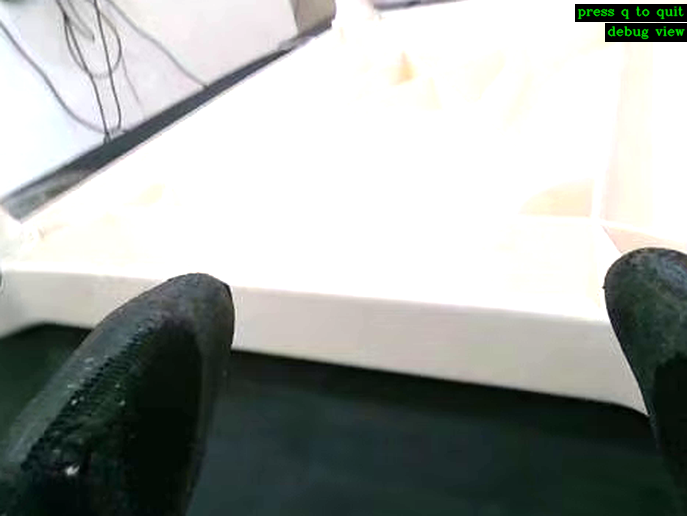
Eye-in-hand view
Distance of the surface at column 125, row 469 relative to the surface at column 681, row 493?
6.9 cm

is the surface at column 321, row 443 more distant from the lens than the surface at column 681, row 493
yes

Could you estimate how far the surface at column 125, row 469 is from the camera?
6.7 cm

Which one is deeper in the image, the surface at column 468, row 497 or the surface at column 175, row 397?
the surface at column 468, row 497

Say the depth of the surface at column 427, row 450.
17.8 cm

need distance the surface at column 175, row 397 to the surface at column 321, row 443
12.2 cm

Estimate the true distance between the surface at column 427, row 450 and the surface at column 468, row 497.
1.9 cm

